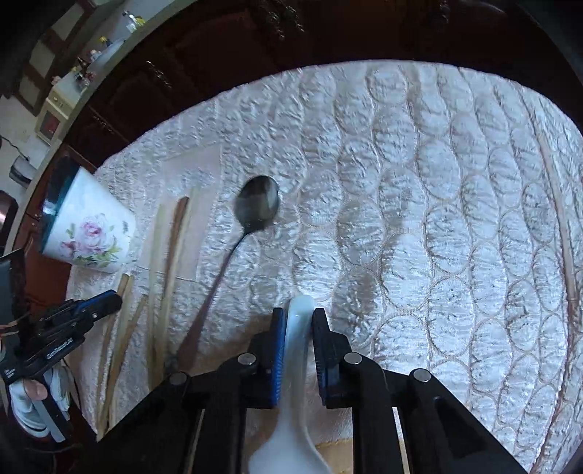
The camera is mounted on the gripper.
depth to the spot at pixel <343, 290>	12.8 centimetres
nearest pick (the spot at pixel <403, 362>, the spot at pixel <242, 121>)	the spot at pixel <403, 362>
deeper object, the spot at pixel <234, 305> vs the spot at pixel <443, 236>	the spot at pixel <234, 305>
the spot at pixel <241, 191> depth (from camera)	16.8 centimetres
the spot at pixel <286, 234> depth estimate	15.2 centimetres
